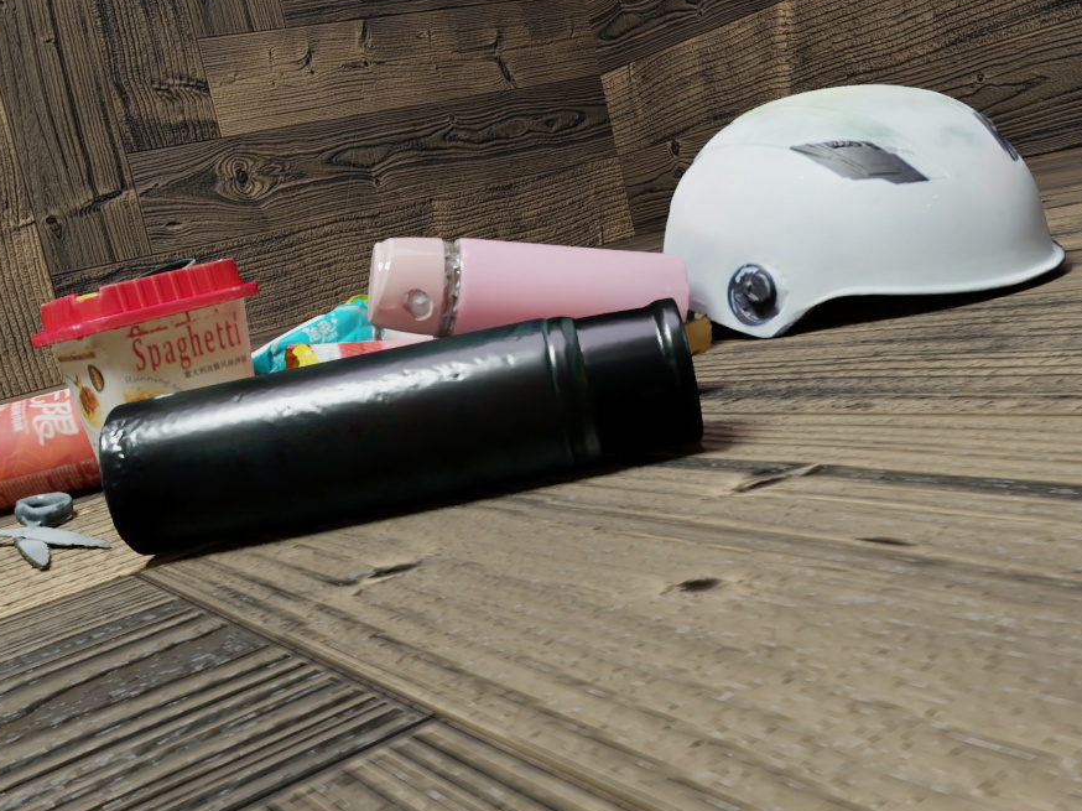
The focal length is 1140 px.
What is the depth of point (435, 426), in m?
0.453
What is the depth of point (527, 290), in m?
0.698
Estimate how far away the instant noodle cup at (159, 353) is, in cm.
65.8
